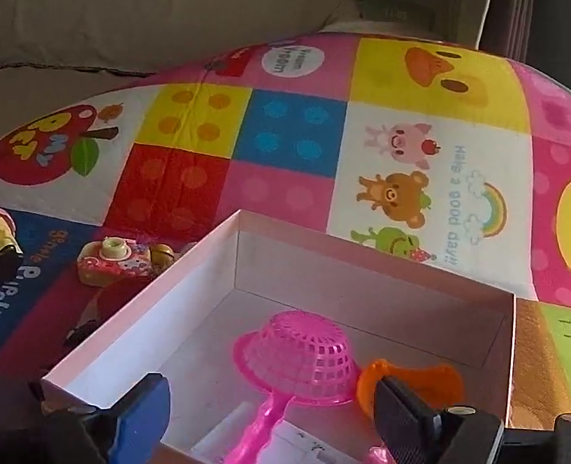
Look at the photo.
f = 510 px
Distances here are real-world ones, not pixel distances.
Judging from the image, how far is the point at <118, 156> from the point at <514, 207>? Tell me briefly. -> Roughly 39.5 cm in a straight line.
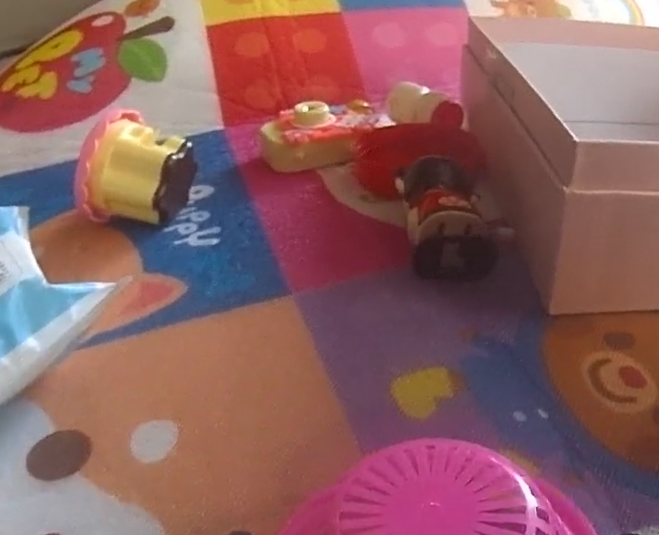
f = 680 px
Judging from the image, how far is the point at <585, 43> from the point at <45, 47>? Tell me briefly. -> Roughly 37.8 cm in a straight line.
